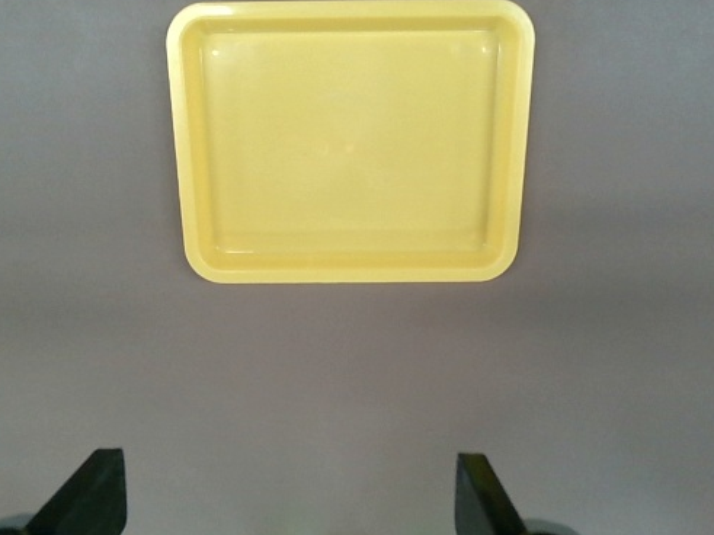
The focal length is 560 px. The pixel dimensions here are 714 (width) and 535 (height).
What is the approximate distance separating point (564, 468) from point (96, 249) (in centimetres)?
59.0

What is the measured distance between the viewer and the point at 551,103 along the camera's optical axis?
54.8 cm

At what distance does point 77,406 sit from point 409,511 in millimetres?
415

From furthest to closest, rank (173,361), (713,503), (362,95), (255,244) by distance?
1. (713,503)
2. (173,361)
3. (255,244)
4. (362,95)

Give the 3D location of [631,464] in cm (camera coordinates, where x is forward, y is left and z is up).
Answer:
(67.7, -32.4, -23.3)

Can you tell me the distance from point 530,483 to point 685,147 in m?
0.41

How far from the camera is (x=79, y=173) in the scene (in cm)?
55.9

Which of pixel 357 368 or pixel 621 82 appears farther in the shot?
pixel 357 368

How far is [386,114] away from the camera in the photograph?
549 mm

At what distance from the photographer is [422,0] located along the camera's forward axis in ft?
1.63

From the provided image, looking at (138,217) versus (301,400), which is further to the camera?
(301,400)

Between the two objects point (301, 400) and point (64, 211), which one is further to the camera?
point (301, 400)

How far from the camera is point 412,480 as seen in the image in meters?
0.68

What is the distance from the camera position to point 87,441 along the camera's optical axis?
0.66 metres

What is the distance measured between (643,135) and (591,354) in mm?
237

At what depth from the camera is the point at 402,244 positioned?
59.0 cm

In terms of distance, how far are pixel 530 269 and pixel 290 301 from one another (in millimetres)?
256

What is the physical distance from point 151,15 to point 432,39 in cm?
26.5

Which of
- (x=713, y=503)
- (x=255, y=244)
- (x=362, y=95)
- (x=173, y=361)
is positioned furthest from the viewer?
(x=713, y=503)

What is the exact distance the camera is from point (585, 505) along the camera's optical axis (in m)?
0.69

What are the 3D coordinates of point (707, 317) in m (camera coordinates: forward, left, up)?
(0.620, -0.378, -0.054)

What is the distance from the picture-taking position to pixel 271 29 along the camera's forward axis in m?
0.52

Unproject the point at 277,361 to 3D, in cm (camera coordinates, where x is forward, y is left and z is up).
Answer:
(62.8, 9.0, -10.5)
